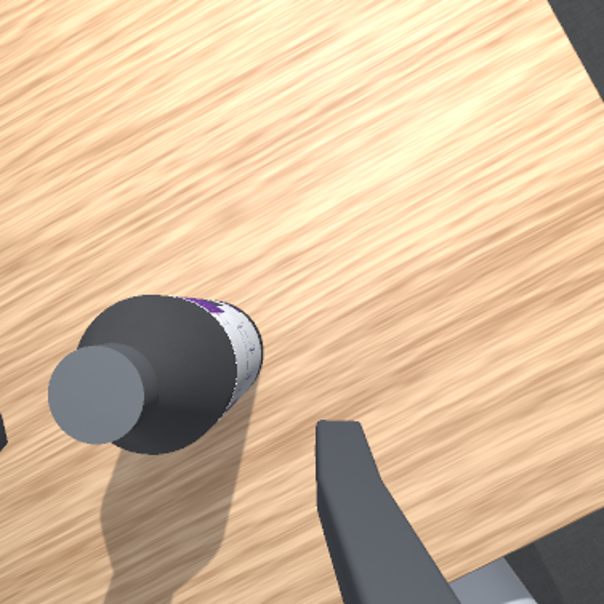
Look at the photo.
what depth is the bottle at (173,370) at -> The bottle at (173,370) sits about 17.7 cm away.
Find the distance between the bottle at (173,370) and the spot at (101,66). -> That's roughly 23.8 cm.
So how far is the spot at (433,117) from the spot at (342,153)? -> roughly 5.8 cm
